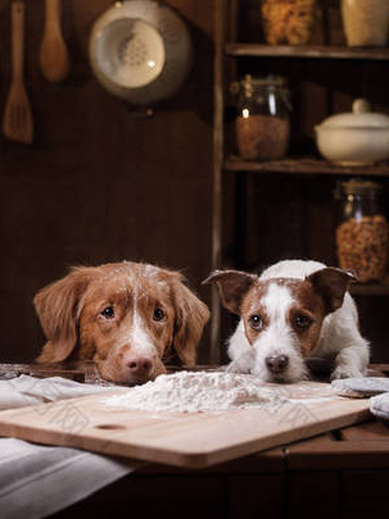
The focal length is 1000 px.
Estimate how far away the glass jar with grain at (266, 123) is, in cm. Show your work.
Edges: (266, 75), (262, 161)
Actual span ≈ 29.5 cm
Span in pixels = √((266 − 262)² + (161 − 75)²) = 86 px
Distance = focal length × actual span / span in pixels = 1000 × 29.5 / 86 = 343.0 cm
